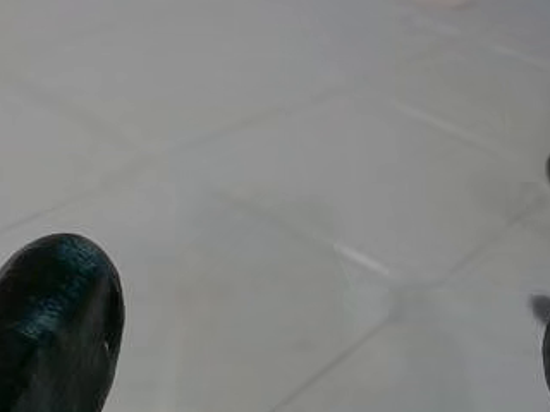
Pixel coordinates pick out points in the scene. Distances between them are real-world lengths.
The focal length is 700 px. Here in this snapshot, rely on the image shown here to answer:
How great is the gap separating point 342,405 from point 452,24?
0.302 metres

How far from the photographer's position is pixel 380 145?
296mm

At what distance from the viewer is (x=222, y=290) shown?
21.3 centimetres

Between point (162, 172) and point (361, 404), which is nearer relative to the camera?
point (361, 404)

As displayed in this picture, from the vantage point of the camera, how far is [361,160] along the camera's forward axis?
0.285m

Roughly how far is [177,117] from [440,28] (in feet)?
0.643

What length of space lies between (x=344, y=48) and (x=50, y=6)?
15.3 centimetres

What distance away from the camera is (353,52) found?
1.214ft

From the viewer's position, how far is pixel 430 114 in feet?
1.069

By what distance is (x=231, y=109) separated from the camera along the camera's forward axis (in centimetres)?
30.5

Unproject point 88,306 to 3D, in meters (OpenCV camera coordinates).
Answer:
(-0.023, 0.013, 0.086)

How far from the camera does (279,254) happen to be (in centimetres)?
23.0

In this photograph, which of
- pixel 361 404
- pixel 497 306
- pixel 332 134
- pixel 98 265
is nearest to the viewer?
pixel 98 265

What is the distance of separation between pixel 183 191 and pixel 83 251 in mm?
159

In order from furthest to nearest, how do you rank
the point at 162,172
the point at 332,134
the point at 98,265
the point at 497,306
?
the point at 332,134, the point at 162,172, the point at 497,306, the point at 98,265

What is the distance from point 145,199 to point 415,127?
132mm

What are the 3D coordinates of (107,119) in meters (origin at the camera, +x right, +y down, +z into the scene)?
(-0.067, -0.034, 0.285)

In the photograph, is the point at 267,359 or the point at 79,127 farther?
the point at 79,127

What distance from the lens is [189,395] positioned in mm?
180

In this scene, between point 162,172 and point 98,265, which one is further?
point 162,172

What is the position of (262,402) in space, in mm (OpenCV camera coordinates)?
(-3, 53, 181)

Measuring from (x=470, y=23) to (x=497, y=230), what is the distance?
0.212 m

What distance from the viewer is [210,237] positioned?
0.233 m
